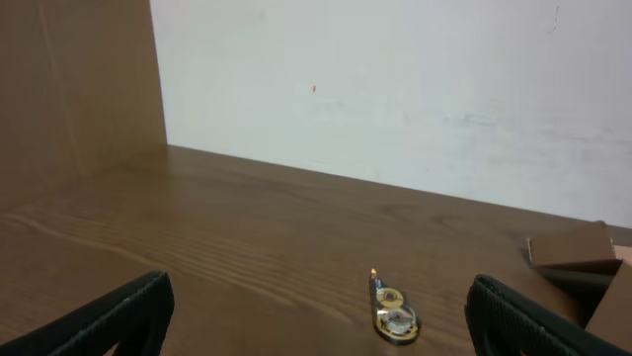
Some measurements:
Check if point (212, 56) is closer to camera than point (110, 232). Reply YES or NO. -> NO.
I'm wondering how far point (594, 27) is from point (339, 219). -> 0.456 m.
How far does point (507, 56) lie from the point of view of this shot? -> 0.493 m.
